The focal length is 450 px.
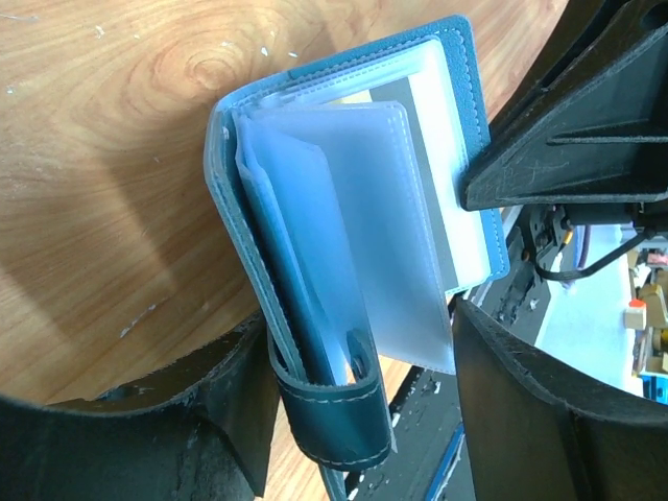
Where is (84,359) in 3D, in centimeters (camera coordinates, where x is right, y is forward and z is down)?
(-6.4, 12.3, 2.8)

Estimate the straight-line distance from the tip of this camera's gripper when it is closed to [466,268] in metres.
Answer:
0.047

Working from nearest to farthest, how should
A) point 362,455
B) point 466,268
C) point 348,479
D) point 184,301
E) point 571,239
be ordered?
point 362,455 < point 184,301 < point 466,268 < point 348,479 < point 571,239

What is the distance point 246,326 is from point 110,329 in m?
0.040

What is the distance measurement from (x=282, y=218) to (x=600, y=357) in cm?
63.8

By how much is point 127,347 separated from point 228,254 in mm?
42

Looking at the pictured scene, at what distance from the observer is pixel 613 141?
0.150m

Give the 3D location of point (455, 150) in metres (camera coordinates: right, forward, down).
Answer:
(0.042, 0.153, -0.034)

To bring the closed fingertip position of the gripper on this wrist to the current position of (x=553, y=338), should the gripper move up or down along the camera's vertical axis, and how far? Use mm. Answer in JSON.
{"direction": "down", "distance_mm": 67}

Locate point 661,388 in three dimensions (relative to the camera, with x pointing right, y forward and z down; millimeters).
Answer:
(2711, 3455, 1148)

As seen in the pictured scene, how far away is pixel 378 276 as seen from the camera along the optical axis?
11.8 cm

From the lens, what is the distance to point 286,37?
174mm

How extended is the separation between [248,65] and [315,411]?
4.73 inches

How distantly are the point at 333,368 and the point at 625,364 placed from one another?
848 millimetres

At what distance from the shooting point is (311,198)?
9.7cm

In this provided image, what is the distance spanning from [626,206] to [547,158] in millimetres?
282

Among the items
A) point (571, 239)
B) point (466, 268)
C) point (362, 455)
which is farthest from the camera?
point (571, 239)

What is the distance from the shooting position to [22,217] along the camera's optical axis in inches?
4.45

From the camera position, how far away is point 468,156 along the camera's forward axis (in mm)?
155

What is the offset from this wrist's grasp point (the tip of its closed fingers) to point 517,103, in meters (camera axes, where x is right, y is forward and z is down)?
(0.053, 0.007, -0.072)

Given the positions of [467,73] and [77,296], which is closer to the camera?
[77,296]

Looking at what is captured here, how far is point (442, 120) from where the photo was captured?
0.148 m

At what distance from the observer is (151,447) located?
0.056 metres

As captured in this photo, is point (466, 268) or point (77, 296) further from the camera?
point (466, 268)

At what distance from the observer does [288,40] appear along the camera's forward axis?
17.4 cm

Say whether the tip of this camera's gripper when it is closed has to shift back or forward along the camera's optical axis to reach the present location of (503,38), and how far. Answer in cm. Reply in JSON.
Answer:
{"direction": "forward", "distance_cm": 18.6}

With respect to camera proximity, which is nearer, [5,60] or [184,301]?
[5,60]
